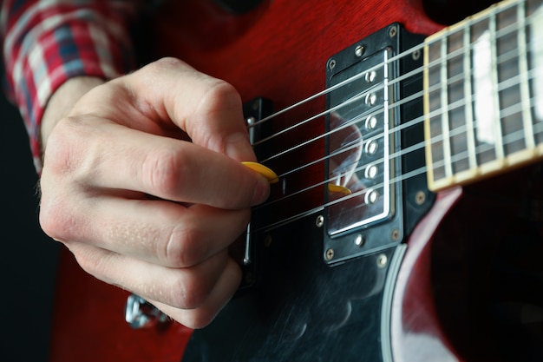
**Question:** Estimate how far from the lens the yellow guitar pick at [262, 171] is. Reply in plain English.
**Answer:** Estimated at 0.408 meters.

**Question:** Give me a length estimate for the fret wire at [495, 86]. Reply in plain English.
**Answer:** 0.051 meters or so.

**Question:** Kindly provide the distance between the fret wire at [495, 86] and the yellow guitar pick at [262, 171]. Reply in plain English.
**Answer:** Roughly 0.109 meters.

